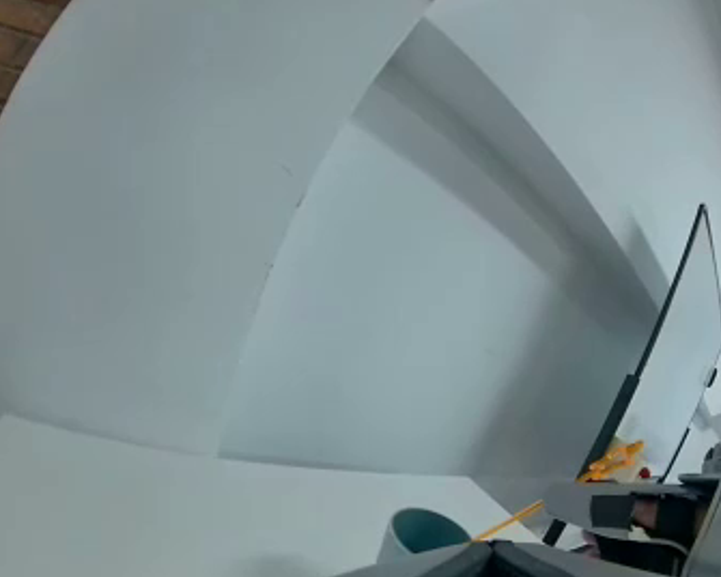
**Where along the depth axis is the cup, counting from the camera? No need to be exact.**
237 mm

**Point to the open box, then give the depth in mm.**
Open box not visible

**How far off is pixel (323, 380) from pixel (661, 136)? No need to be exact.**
1220 mm

